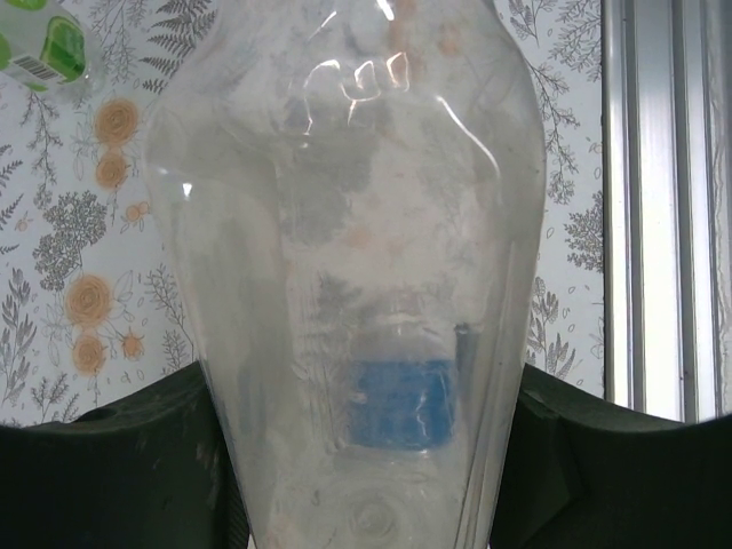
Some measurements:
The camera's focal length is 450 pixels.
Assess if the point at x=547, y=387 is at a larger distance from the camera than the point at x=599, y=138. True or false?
false

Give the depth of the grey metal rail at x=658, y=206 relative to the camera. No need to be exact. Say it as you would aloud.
twenty-nine centimetres

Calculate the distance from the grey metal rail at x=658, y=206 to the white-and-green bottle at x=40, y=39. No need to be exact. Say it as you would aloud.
forty-four centimetres

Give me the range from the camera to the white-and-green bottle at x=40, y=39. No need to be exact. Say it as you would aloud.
thirty-one centimetres

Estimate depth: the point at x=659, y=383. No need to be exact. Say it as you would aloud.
twenty-eight centimetres

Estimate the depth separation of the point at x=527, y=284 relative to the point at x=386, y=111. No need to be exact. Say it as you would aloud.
five centimetres

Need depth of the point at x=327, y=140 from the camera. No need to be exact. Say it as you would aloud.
twenty-four centimetres

